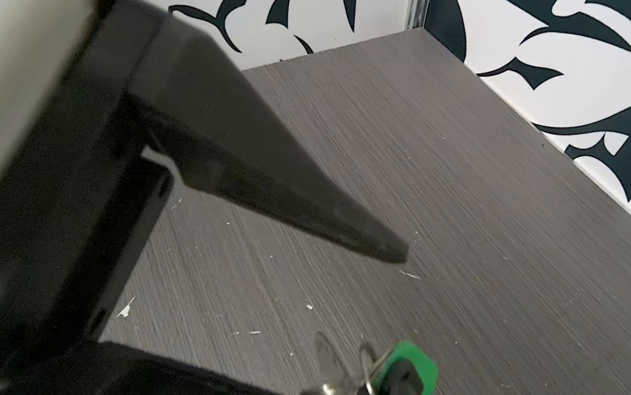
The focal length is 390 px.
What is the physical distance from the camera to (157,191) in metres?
0.13

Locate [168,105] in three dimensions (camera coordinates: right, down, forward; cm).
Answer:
(-2.8, -1.7, 8.3)

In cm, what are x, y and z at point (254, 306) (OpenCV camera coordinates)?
(-5.8, 10.4, 42.5)

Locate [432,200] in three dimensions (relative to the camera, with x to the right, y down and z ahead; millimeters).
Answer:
(156, 4, 504)

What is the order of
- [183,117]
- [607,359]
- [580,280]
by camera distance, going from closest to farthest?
[183,117], [607,359], [580,280]

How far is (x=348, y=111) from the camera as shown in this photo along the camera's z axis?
61.4 cm

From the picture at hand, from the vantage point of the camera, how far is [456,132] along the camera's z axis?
585 millimetres

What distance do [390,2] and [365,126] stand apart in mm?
344

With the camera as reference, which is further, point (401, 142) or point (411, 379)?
point (401, 142)

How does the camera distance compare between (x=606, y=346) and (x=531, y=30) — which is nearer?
(x=606, y=346)

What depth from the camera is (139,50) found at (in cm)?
8.4

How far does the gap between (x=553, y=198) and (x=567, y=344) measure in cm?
19.9

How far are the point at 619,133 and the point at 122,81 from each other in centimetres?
63.6

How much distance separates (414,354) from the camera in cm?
10.9

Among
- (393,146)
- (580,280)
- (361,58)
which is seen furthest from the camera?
(361,58)

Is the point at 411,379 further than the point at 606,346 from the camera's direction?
No

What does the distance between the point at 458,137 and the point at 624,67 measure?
0.24 m

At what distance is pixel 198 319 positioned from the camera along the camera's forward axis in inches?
16.55

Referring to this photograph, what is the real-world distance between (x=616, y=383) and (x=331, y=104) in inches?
19.60

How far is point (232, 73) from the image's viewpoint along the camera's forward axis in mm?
90

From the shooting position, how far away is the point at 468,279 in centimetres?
43.3

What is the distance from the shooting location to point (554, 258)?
1.462 feet

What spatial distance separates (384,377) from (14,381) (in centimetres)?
7.2
